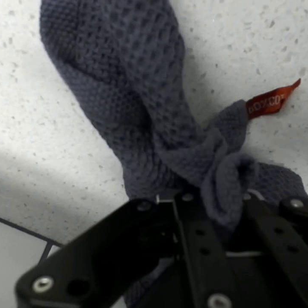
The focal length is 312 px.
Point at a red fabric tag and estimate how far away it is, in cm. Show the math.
Pixel: (267, 101)
Edge pixels: (271, 91), (279, 110)
Span in pixels = √((279 − 271)² + (110 − 91)²) = 21 px
Physical span ≈ 1.2 cm
Depth = focal length × physical span / span in pixels = 312 × 1.2 / 21 = 17.8 cm
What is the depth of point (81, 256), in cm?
9.4
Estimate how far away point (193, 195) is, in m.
0.13
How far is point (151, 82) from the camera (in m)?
0.14
